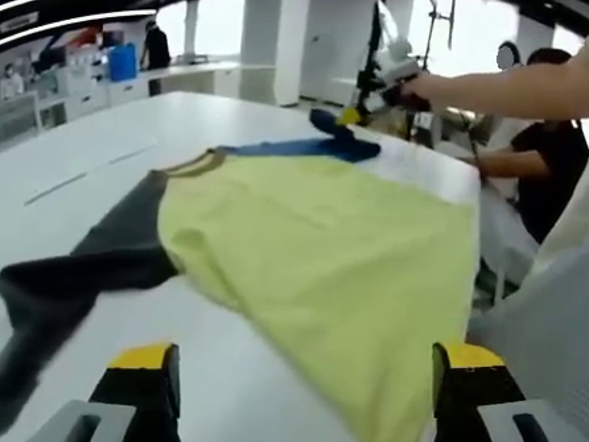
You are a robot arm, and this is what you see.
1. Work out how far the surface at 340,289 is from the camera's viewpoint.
about 8.9 inches
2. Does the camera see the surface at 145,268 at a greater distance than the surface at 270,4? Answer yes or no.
no
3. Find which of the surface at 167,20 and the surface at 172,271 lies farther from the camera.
the surface at 167,20
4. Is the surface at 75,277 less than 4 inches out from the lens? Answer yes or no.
no
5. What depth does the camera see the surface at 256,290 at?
about 8.6 inches
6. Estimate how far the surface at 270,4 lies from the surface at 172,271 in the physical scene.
about 175.0 inches
